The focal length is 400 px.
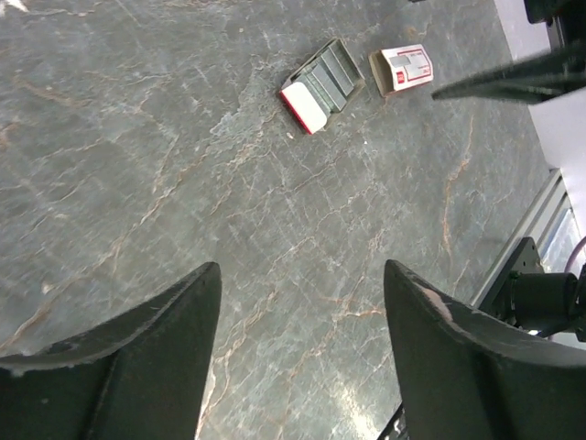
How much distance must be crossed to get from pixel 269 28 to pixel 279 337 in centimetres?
20.8

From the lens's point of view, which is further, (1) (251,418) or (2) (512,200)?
(2) (512,200)

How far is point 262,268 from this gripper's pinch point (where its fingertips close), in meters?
0.099

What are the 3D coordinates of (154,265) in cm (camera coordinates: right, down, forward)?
(-7.1, 2.3, 20.5)

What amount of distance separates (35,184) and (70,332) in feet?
0.220

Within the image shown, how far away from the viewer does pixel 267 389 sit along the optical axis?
0.237m

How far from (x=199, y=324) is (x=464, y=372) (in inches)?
2.87

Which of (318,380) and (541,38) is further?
(541,38)

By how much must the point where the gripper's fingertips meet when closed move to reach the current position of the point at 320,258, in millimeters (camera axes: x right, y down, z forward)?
(17, 7, 128)

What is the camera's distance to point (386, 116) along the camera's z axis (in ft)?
1.141

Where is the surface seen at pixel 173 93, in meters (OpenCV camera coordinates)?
(-0.067, -0.071, 0.224)

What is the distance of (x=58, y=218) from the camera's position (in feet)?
0.593

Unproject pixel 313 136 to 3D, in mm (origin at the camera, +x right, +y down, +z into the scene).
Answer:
(15, -61, 288)

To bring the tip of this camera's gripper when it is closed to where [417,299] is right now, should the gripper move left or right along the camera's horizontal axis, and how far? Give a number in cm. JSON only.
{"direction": "right", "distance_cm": 3.0}

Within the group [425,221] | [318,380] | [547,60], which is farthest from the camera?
[425,221]

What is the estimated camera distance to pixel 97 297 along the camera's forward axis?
18.7cm

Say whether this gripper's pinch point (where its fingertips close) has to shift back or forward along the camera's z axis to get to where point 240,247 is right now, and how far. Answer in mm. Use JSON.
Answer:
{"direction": "forward", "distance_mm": 89}

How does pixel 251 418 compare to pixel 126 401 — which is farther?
pixel 251 418

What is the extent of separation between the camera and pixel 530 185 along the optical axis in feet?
1.778

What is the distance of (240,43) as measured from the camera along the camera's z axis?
0.257 m

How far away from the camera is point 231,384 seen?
0.222 meters

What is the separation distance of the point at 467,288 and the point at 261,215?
25.7cm

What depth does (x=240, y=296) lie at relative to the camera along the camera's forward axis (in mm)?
234

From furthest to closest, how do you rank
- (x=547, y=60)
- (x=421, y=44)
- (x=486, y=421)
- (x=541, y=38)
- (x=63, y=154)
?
(x=541, y=38)
(x=421, y=44)
(x=547, y=60)
(x=63, y=154)
(x=486, y=421)

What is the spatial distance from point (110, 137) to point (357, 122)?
0.192m

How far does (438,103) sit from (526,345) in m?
0.382

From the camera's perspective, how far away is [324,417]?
261mm
